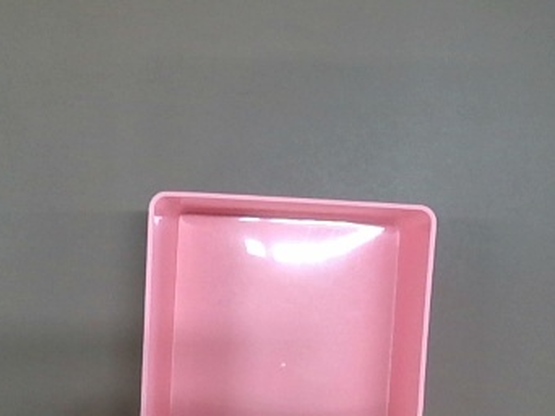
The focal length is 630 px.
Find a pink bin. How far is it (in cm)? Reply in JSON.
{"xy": [284, 377], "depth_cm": 62.5}
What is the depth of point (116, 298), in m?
0.63
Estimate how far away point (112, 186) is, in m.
0.62
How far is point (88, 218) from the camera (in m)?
0.62
